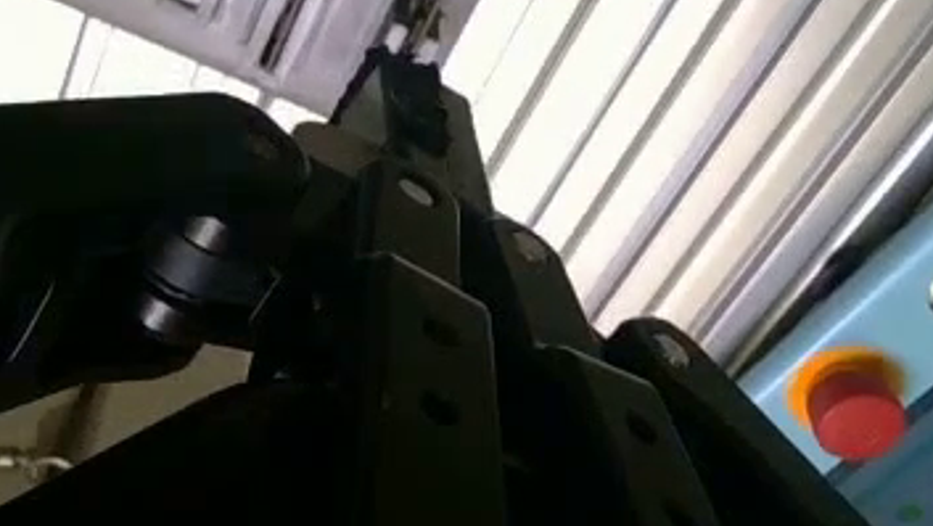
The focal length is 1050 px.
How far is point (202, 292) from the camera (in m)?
0.105
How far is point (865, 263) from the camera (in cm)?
34.3
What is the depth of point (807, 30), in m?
0.326
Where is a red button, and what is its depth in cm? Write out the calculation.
Location: (860, 421)
Edges: (810, 414), (905, 414)
Apparent span = 905 - 810 = 95 px
Real span ≈ 2.9 cm
Distance = focal length × real span / apparent span = 1050 × 2.9 / 95 = 32.1 cm
